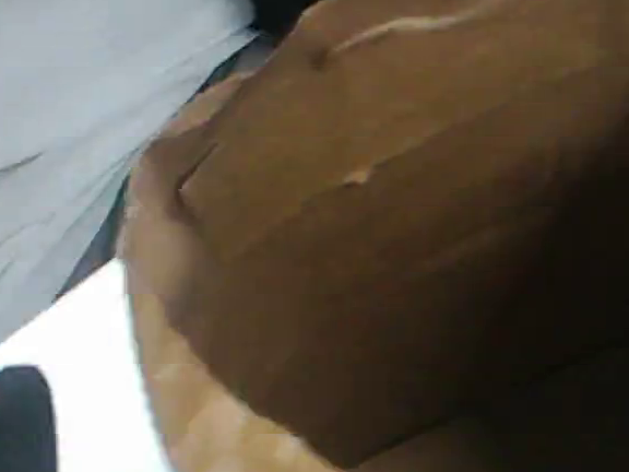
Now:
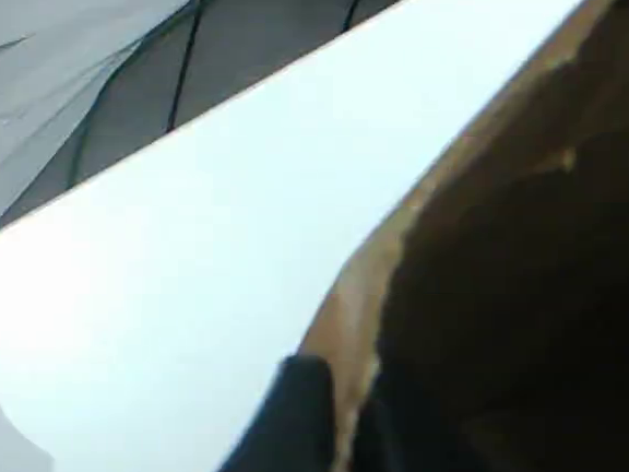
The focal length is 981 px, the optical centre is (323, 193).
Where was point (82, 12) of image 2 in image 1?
[95, 118]
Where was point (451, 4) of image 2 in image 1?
hidden
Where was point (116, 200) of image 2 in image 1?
[113, 290]
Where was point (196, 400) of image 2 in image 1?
hidden
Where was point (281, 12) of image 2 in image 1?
hidden
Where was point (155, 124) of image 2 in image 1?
hidden
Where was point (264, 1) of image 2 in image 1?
hidden
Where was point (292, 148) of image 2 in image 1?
hidden
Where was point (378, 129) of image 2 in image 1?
hidden
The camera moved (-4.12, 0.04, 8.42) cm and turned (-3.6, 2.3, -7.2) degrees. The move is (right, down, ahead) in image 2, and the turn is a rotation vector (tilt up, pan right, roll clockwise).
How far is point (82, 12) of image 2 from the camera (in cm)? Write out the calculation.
Match in image 1: (95, 118)
Lens distortion: small
Without the rotation = (95, 118) rotated by (3.6, -2.3, 7.2) degrees = (67, 24)
Disparity in x = 67 − 82 = -15 px
Pixels from centre = 67 − 323 = -256 px
Depth = (focal length × move right − pixels from centre × move ahead) / disparity = (981 × (-4.12) − (-256) × 8.42) / (-15) = (-4041.72 − (-2155.52)) / (-15) = -1886.2 / (-15) = 125.7 cm
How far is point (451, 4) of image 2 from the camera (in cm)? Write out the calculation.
Match in image 1: hidden, so can't triangulate
Estimated depth ≈ 40.6 cm
